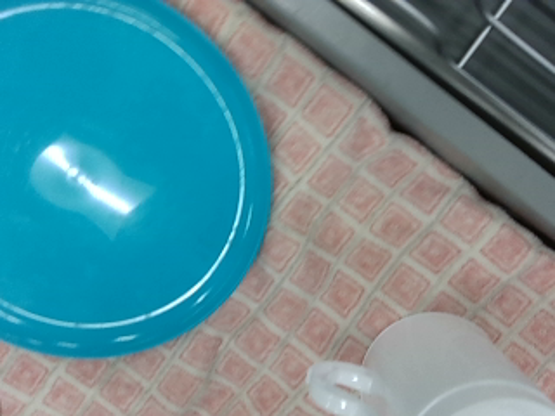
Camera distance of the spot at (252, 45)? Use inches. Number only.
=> 8.9
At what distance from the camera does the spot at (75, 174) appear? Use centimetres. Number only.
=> 24.1
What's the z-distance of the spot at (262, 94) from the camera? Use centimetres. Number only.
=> 23.6
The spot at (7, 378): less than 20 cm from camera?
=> no
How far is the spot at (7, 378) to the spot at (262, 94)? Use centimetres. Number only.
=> 19.3
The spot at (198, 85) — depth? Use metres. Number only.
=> 0.230
